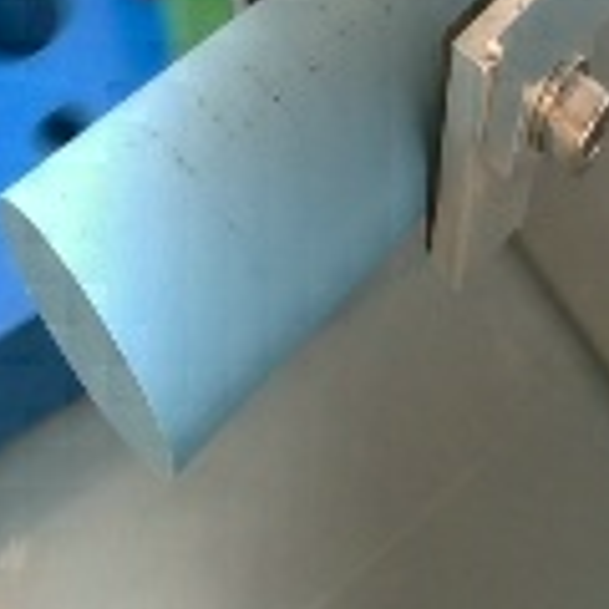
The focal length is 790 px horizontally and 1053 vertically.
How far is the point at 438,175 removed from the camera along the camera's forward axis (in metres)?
0.123

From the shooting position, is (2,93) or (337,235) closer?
(337,235)

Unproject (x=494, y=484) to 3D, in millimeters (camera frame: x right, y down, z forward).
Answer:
(75, 53, 312)

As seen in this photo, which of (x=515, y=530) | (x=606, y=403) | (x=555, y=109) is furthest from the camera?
(x=606, y=403)

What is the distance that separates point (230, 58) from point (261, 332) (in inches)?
1.24

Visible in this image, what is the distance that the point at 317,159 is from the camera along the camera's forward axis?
113mm

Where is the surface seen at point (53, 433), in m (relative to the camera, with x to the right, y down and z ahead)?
(-0.102, 0.039, 0.326)

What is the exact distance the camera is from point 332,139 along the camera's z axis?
0.114 meters

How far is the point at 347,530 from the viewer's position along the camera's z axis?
30.6 cm

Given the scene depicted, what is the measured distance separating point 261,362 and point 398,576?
0.665 ft

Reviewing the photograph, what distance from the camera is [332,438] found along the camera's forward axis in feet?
1.057

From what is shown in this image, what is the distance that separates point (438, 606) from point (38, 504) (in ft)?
0.516

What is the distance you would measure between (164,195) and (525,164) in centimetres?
5.4

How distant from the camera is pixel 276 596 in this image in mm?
296

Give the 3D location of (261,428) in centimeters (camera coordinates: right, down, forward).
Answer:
(-1.7, 3.8, 32.5)

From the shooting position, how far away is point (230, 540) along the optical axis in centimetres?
30.6

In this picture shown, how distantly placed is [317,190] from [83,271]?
3.3 centimetres

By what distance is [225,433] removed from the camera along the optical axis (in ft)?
1.064

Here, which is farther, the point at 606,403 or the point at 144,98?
the point at 606,403

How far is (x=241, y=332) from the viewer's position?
10.8 centimetres

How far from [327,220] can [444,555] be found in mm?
209

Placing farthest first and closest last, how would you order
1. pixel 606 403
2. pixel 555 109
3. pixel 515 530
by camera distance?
pixel 606 403 > pixel 515 530 > pixel 555 109

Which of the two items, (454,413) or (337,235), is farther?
(454,413)
